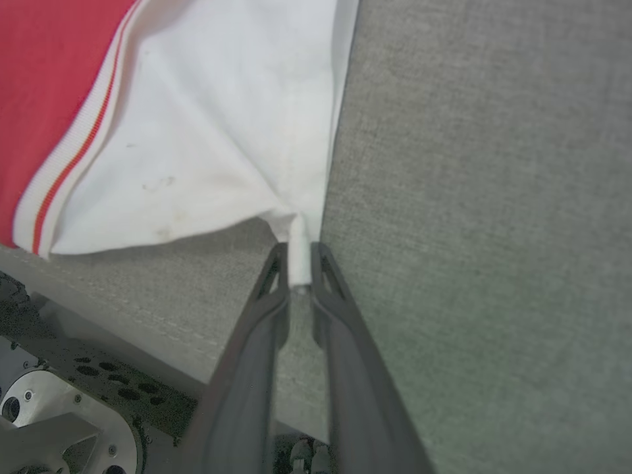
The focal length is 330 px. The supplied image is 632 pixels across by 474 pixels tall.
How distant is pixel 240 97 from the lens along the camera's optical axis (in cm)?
11.6

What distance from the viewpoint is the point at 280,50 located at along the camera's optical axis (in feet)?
0.371

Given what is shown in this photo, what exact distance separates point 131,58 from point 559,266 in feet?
0.587

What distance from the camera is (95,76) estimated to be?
0.133 meters

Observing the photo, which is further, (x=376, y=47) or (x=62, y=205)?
(x=62, y=205)

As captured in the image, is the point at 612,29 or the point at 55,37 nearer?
the point at 612,29

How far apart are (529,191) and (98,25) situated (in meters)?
0.185

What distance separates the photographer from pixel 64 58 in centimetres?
13.7

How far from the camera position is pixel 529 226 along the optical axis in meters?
0.110

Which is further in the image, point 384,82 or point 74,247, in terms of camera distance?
point 74,247

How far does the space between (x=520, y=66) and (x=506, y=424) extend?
0.124 m

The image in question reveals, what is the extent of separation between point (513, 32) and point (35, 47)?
0.682 feet

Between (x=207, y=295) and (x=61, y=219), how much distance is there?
0.082 meters

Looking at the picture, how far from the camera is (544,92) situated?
10.8 centimetres

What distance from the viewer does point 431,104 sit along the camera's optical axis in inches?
4.42

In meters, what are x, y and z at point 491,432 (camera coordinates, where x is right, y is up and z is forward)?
(0.062, -0.069, 0.116)

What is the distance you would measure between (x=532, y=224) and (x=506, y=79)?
5.0 cm

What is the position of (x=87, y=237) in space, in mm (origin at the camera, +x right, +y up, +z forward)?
(-106, 0, 141)

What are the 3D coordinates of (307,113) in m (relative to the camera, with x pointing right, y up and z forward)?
(-0.003, 0.043, 0.110)

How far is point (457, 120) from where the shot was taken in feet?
0.364

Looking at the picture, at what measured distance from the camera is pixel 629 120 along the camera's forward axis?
0.104 m
